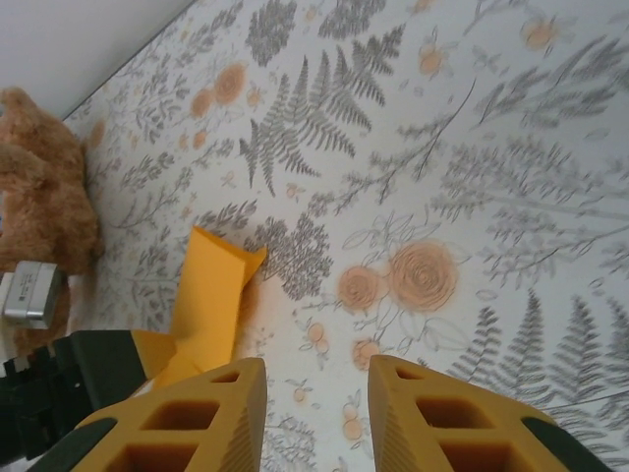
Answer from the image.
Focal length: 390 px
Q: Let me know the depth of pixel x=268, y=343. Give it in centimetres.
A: 28 centimetres
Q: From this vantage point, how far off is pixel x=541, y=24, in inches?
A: 8 inches
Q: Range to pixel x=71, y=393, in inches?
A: 9 inches
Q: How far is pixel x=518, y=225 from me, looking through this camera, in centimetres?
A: 19 centimetres
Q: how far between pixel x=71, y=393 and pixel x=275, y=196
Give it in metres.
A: 0.19 metres
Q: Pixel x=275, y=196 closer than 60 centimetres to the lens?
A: yep
